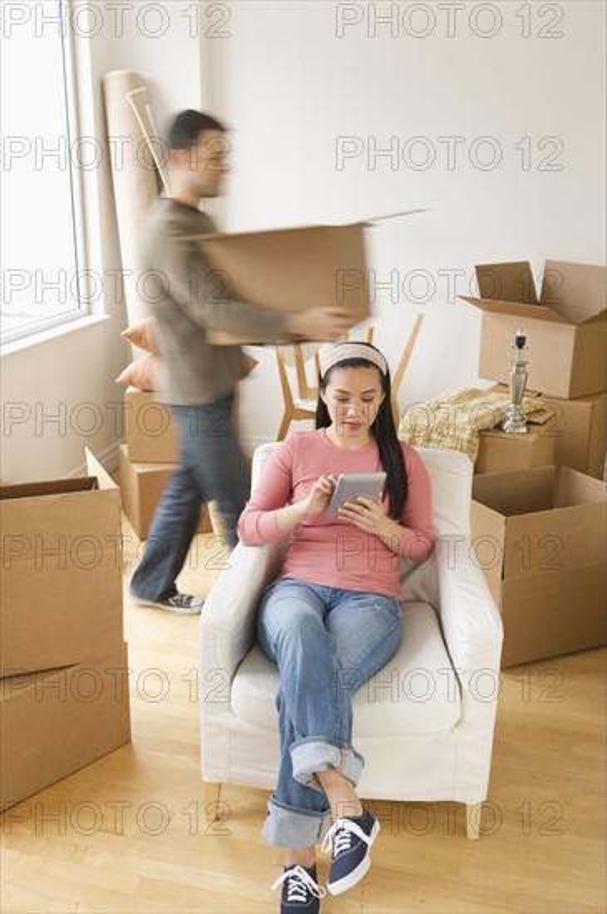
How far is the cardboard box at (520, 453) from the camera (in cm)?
324.2
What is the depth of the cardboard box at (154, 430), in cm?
356.4
